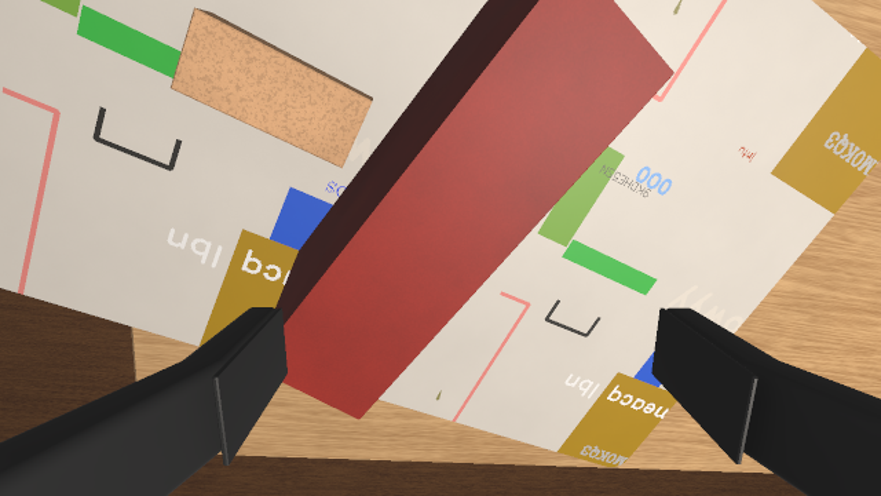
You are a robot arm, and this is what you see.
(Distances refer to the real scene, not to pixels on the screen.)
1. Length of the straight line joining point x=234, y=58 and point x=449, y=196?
Approx. 13.4 cm.
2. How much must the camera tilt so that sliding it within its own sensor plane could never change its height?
Approx. 25 degrees.
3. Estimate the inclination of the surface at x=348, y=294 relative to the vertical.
Approx. 90 degrees.
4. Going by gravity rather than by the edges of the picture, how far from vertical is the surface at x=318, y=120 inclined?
Approx. 90 degrees.
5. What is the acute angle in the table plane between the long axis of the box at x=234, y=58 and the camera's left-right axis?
Approx. 28 degrees.
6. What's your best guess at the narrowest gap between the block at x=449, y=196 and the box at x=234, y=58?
Approx. 1.0 cm.
